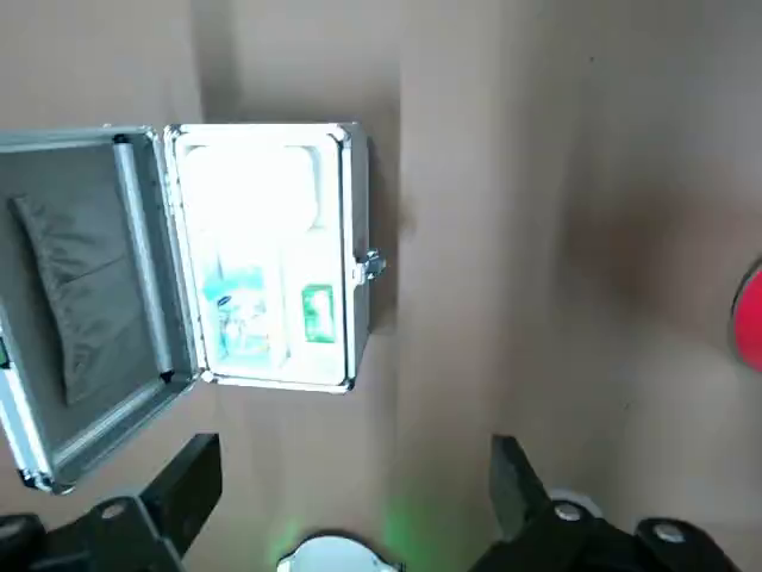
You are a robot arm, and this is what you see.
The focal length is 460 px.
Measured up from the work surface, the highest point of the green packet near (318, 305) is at 4.0 inches.
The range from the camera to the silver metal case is 13.6 inches.
